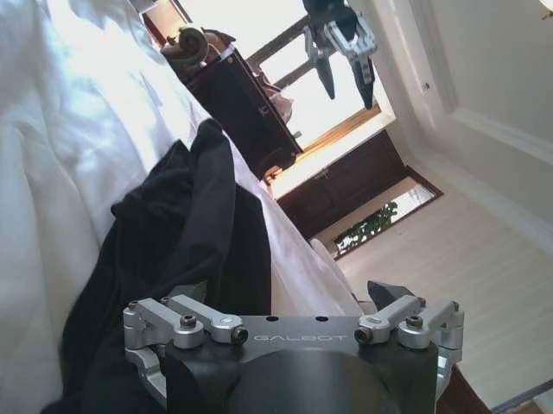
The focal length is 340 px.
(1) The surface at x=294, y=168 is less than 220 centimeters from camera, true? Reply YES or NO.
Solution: NO.
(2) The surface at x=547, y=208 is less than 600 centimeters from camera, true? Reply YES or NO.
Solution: YES.
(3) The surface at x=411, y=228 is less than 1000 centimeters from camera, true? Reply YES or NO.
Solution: YES.
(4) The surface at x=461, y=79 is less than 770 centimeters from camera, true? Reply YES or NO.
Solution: YES.
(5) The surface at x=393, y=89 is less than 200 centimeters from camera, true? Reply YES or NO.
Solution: NO.
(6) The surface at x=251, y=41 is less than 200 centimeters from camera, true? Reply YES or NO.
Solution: NO.
